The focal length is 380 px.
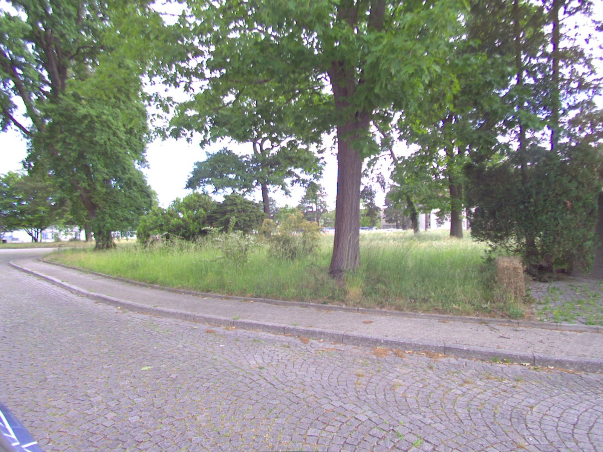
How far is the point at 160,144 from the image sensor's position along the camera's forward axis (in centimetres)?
656

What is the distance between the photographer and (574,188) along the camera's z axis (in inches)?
348

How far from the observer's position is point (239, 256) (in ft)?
37.4

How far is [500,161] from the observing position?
1141 centimetres

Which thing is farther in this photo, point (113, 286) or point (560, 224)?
point (113, 286)

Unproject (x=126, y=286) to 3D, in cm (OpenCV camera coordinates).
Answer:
(-502, 166, 1068)

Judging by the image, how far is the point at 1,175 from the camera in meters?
56.5

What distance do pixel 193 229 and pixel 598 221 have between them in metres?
17.3

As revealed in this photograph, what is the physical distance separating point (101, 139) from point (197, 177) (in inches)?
288

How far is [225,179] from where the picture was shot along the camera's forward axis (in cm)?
2534

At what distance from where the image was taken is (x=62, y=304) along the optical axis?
859cm

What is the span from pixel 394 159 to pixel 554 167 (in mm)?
33319

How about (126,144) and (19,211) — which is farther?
(19,211)

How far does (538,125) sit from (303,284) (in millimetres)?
6263

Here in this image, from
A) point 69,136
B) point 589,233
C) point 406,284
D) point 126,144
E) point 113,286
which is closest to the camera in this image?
point 406,284

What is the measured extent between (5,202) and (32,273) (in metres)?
50.0

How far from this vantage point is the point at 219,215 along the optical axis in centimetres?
2058

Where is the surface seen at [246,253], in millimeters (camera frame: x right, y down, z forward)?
(-1673, 816, 11339)

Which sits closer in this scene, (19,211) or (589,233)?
(589,233)

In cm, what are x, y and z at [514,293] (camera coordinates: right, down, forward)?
(367, 113, 654)

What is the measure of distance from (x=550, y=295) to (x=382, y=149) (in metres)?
4.99

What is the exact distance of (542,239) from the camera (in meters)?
9.10

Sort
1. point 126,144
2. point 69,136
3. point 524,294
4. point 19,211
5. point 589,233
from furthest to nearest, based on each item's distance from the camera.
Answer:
point 19,211 → point 126,144 → point 69,136 → point 589,233 → point 524,294
